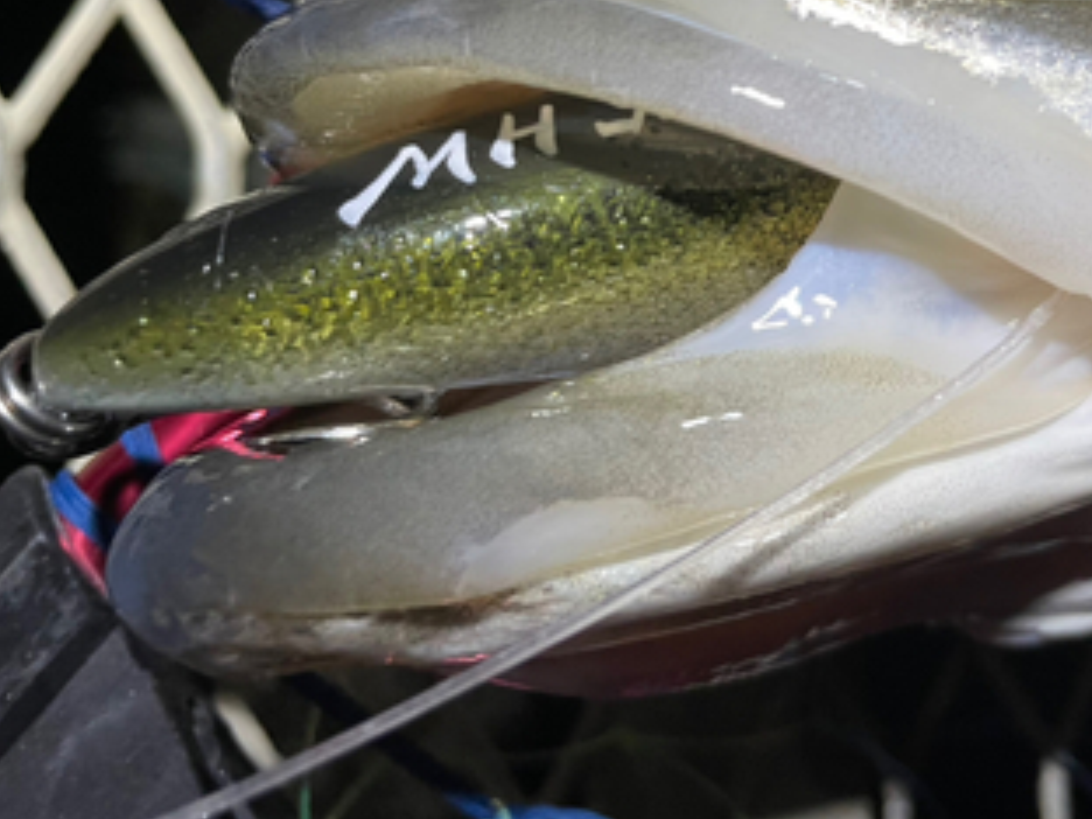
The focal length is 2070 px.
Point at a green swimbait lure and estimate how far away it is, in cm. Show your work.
Position in the image: (435, 271)
Edges: (36, 355), (827, 187)
Span in pixels = √((827 − 36)² + (355 − 187)²) = 809 px
Physical span ≈ 5.6 cm
Depth = focal length × physical span ÷ span in pixels = 2070 × 5.6 ÷ 809 = 14.3 cm
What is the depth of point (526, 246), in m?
0.144
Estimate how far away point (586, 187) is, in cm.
14.5
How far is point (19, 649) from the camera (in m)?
0.171
